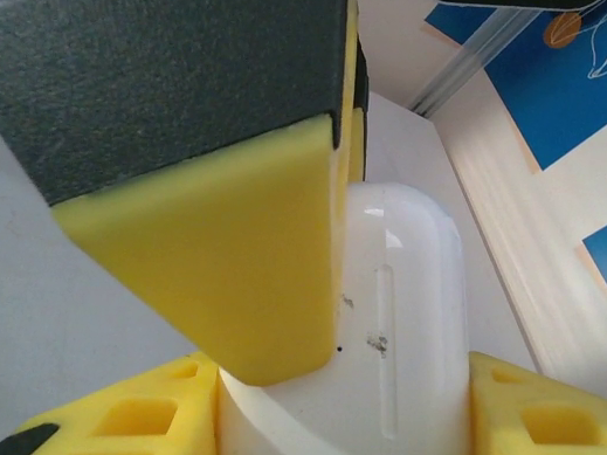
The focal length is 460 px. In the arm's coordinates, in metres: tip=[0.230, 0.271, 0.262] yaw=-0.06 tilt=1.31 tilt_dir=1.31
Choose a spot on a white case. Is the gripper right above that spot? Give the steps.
White case: at (374, 421)
Spot straight below the gripper: (347, 376)
Offset right in the picture ≈ -0.009 m, after correcting for the viewing angle (in raw pixels, the point is right of the landing spot)
Offset up in the picture ≈ -0.017 m
Picture right, in the arm's axes = (cos(yaw), sin(yaw)) = (cos(-0.06), sin(-0.06)) = (0.998, -0.060)
Picture up, in the arm's axes = (-sin(yaw), cos(yaw)) = (0.060, 0.998)
Move = offset right × picture right + offset up × picture up = -0.009 × (0.998, -0.060) + (-0.017) × (0.060, 0.998) = (-0.010, -0.016) m
New position = tip + move = (0.230, 0.271) + (-0.010, -0.016) = (0.220, 0.255) m
Distance to move = √((-0.010)² + (-0.016)²) = 0.019 m
Lined up (within 0.02 m)? 0.019 < 0.02, so yes
